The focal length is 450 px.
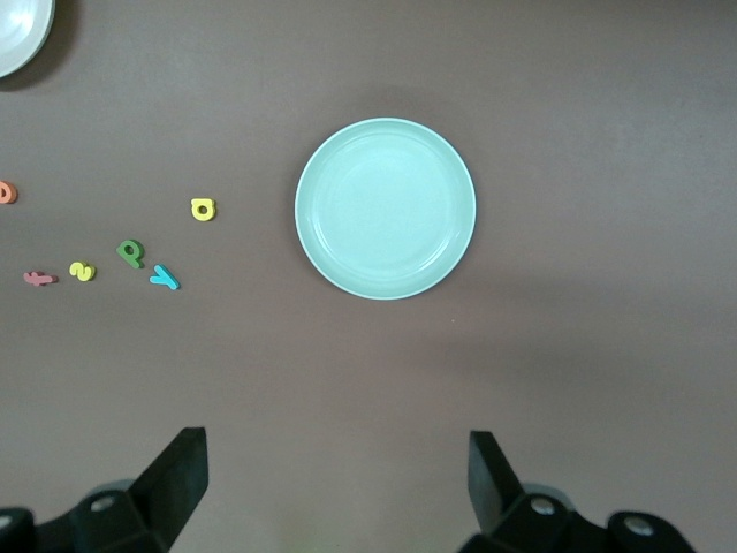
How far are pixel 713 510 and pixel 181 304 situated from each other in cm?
76.3

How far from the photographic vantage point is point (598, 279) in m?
0.53

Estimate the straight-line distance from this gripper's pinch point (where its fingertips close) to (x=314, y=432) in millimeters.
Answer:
450

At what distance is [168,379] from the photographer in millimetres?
568

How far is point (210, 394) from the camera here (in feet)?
1.88

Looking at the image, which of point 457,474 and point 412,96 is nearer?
point 412,96

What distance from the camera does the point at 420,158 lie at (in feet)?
1.61

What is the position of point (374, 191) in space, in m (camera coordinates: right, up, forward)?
(0.004, 0.097, 0.502)

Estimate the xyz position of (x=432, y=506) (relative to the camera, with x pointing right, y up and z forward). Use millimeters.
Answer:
(84, -315, 612)

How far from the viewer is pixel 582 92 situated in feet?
1.58

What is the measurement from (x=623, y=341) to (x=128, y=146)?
633mm

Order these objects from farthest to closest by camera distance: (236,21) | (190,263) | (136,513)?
1. (190,263)
2. (236,21)
3. (136,513)

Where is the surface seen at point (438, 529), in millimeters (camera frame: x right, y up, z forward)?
(94, -353, 622)

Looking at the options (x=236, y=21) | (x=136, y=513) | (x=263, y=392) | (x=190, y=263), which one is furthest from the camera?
(x=263, y=392)

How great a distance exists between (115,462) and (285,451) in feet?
0.76

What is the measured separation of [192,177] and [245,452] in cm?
36.0

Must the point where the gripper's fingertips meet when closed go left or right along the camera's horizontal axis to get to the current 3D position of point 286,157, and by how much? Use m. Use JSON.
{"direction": "left", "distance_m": 0.085}

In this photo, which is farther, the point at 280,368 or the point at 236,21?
the point at 280,368

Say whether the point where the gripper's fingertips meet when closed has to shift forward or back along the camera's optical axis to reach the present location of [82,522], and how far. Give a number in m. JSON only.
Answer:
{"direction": "back", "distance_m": 0.064}

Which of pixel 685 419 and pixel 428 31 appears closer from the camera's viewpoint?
pixel 428 31

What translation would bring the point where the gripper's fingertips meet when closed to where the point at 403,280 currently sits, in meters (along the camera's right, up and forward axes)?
(0.048, 0.057, 0.359)

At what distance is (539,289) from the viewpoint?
0.54m

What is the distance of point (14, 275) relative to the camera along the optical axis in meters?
0.54

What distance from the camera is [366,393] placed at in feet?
1.87

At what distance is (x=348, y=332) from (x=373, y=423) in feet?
0.43

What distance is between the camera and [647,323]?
1.790 feet

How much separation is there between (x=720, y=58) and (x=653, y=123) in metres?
0.09
